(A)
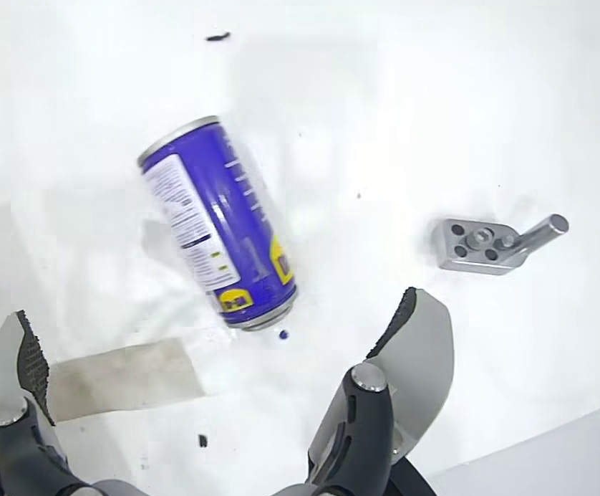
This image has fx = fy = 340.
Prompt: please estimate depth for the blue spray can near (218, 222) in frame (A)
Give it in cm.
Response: around 14.7 cm

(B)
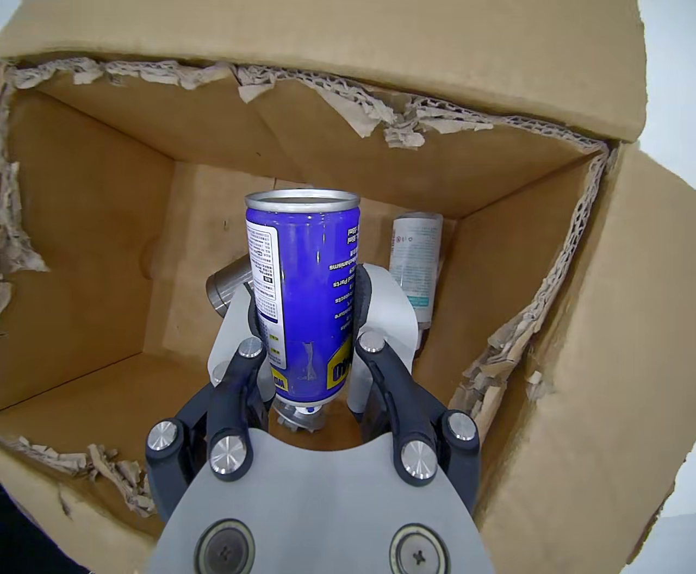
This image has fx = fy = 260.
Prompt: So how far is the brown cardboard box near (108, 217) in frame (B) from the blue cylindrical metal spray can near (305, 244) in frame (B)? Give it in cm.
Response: around 21.4 cm

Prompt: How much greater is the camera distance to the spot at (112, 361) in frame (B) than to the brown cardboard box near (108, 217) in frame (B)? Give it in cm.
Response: around 3.3 cm

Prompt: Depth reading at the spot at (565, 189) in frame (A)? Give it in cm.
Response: around 20.8 cm

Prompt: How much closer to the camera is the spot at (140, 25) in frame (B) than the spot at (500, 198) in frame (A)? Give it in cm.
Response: 10.4 cm

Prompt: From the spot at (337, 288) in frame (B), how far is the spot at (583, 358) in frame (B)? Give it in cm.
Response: around 9.4 cm

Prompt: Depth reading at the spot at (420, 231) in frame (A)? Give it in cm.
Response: around 20.7 cm

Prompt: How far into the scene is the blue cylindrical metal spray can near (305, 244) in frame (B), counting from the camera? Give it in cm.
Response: around 8.6 cm

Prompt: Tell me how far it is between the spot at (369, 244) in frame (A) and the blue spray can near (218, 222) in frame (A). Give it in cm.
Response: around 9.4 cm

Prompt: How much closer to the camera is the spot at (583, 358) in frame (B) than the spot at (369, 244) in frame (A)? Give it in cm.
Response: 11.8 cm

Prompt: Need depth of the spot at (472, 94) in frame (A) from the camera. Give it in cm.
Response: around 19.4 cm

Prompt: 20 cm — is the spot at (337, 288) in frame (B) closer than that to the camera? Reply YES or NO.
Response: YES

